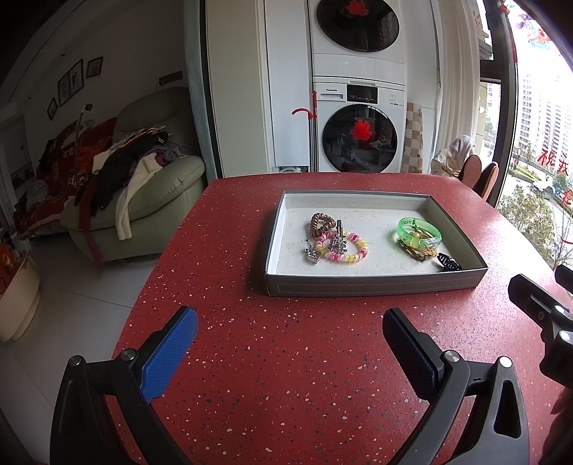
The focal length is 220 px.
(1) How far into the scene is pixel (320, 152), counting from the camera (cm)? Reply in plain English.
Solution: Looking through the camera, pixel (320, 152) is about 130.3 centimetres away.
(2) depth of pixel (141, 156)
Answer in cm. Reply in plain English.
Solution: From the viewpoint of this photo, pixel (141, 156) is 90.6 centimetres away.
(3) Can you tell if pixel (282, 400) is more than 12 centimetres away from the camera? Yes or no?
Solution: Yes.
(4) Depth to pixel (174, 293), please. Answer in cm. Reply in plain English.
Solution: The z-distance from the camera to pixel (174, 293) is 25.8 centimetres.
